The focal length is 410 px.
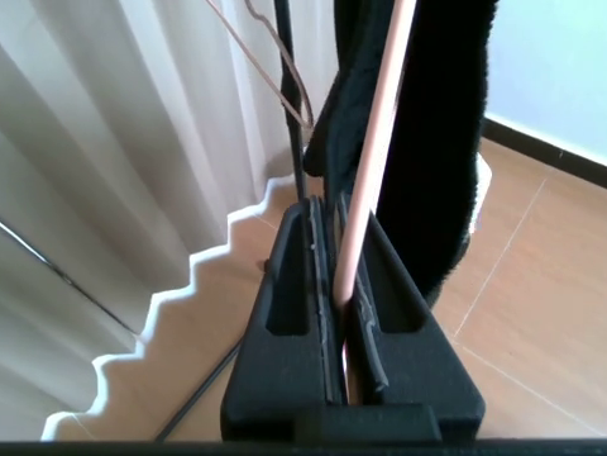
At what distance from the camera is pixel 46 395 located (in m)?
1.116

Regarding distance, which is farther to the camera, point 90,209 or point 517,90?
point 517,90

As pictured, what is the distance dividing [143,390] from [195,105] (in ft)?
2.752

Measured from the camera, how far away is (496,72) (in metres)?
1.479

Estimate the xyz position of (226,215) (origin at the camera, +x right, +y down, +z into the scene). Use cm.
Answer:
(-27.2, -4.2, 146.1)

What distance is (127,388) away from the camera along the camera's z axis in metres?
1.225

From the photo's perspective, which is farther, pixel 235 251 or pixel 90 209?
pixel 235 251

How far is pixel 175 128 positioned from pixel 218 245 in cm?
51.7

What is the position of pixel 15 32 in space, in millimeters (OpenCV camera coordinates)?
(-468, -318, 660)

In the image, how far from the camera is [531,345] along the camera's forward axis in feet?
3.927

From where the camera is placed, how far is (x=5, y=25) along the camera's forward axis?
0.645 m

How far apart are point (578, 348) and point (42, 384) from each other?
58.01 inches

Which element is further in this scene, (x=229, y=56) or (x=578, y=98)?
(x=578, y=98)

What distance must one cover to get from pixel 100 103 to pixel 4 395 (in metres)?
0.769

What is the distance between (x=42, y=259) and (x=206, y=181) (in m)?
0.504

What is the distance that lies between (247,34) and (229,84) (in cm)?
13.4

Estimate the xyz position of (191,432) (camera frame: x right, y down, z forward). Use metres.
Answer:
(-0.310, 0.565, 1.129)

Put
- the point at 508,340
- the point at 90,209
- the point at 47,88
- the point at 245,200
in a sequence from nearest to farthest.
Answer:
the point at 47,88 < the point at 90,209 < the point at 508,340 < the point at 245,200

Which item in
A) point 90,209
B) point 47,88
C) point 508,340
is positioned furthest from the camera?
point 508,340

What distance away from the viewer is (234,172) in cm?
135.7

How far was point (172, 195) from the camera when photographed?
3.918ft

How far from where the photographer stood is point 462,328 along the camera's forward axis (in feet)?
4.061

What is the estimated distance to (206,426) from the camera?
1139 mm
